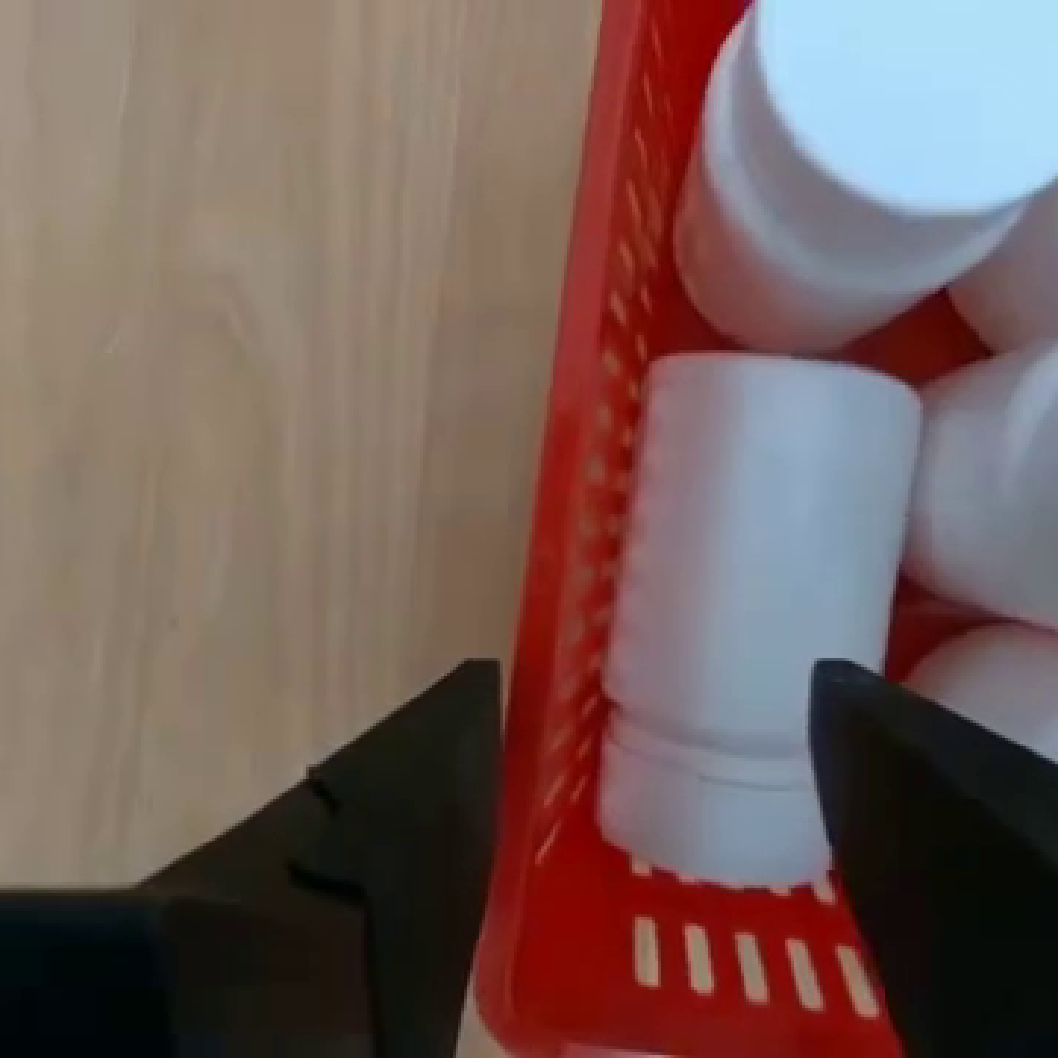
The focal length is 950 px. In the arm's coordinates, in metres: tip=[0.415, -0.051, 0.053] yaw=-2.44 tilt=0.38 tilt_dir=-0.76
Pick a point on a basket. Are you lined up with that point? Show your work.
Basket: at (571, 880)
Where the gripper would land: (644, 680)
Offset right in the picture ≈ -0.010 m
Offset up in the picture ≈ -0.027 m
Picture right, in the arm's axes = (cos(yaw), sin(yaw)) = (cos(-2.44), sin(-2.44)) = (-0.764, -0.645)
Picture up, in the arm's axes = (-sin(yaw), cos(yaw)) = (0.645, -0.764)
Move = offset right × picture right + offset up × picture up = -0.010 × (-0.764, -0.645) + (-0.027) × (0.645, -0.764) = (-0.010, 0.027) m
Target = tip + move = (0.415, -0.051) + (-0.010, 0.027) = (0.405, -0.024) m
Distance to move = √((-0.010)² + 0.027²) = 0.029 m
Lined up (within 0.02 m)? 0.029 ≥ 0.02, so no
